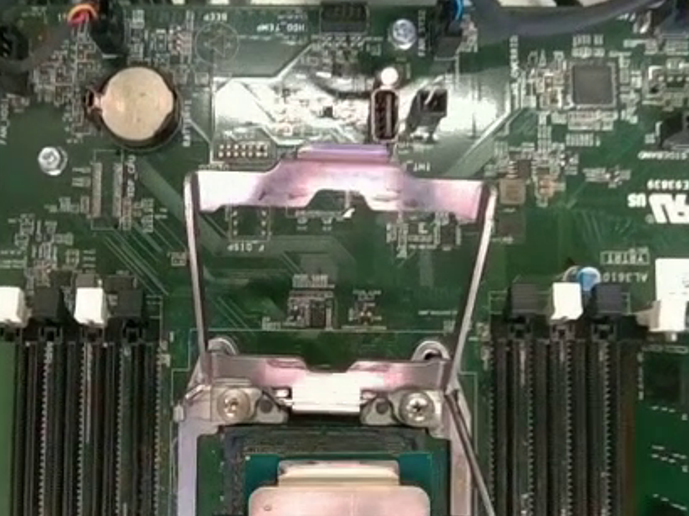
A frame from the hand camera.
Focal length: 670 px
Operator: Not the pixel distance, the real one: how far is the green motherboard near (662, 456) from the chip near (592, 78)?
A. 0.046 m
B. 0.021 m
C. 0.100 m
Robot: C
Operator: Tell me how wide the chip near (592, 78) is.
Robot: 0.011 m.
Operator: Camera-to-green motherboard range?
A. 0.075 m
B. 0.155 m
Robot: B
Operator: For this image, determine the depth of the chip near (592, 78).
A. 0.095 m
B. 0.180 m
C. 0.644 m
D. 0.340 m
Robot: B
